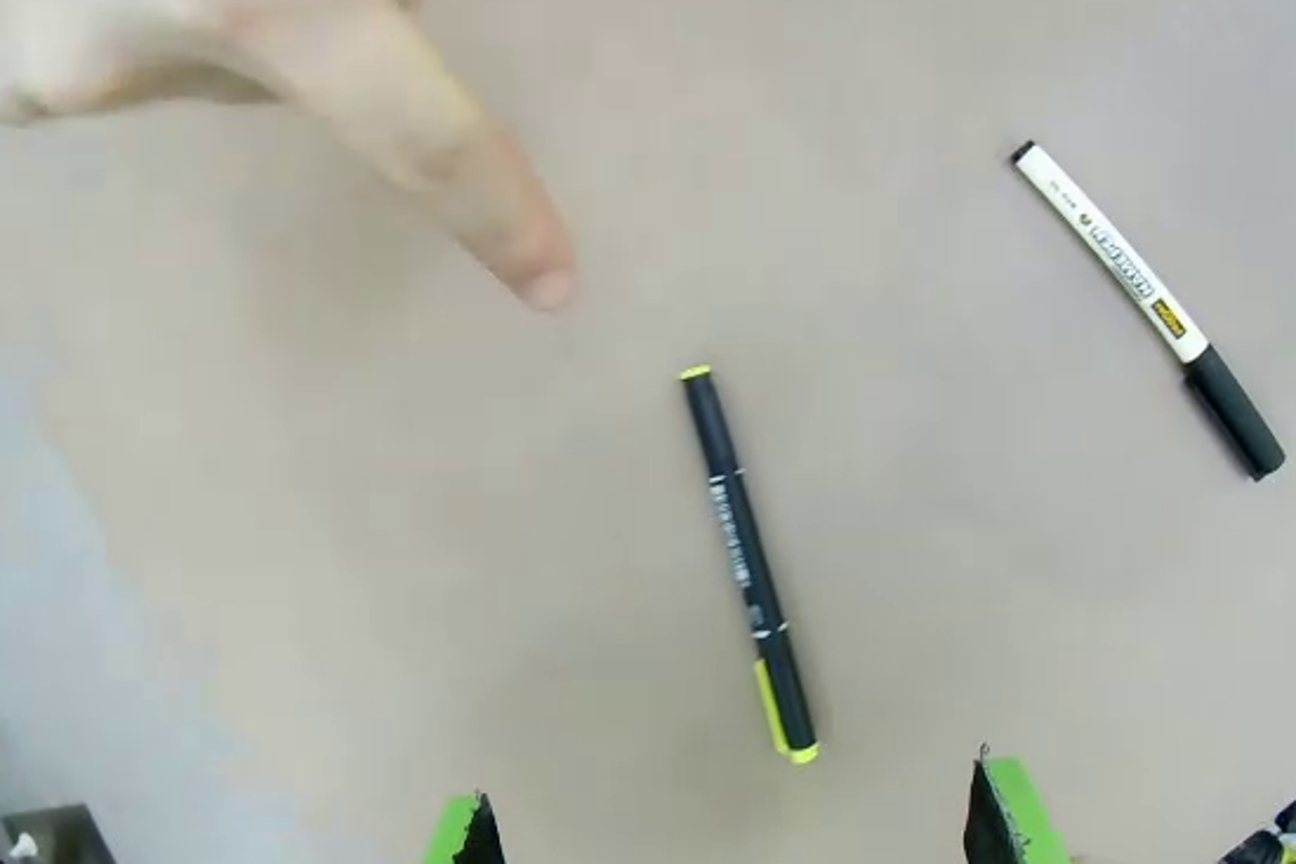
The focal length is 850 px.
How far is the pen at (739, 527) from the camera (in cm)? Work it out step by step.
Physical span ~ 13.2 cm
Opposite edges: (699, 368), (800, 763)
Apparent span = sqrt((800 - 699)**2 + (763 - 368)**2) = 408 px
Depth = focal length * physical span / apparent span = 850 * 13.2 / 408 = 27.5 cm
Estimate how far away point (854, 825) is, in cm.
28.9
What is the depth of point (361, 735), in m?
0.306
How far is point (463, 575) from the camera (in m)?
0.288
